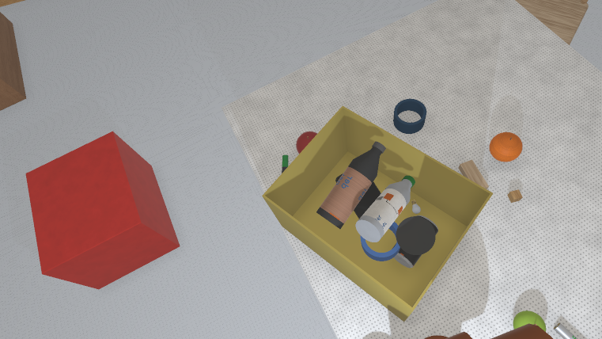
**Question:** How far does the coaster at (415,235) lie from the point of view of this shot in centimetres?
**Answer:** 86.1

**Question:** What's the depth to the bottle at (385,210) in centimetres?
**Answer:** 80.5

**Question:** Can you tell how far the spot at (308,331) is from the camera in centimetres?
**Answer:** 179.0

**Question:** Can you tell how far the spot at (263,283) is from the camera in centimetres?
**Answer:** 193.1

